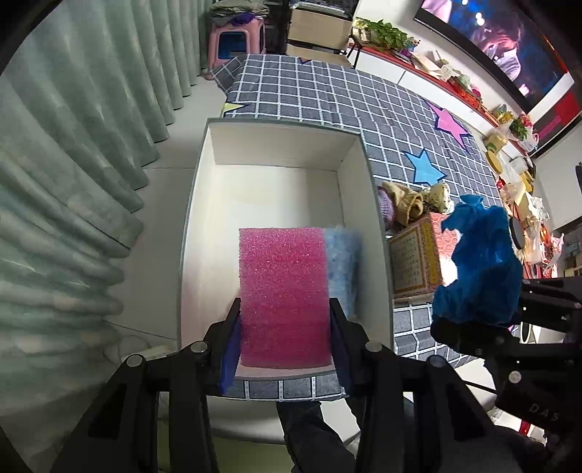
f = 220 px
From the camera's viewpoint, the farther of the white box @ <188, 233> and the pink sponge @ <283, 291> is the white box.
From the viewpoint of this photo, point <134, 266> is 75.5 cm away.
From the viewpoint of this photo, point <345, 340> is 8.1 cm away.
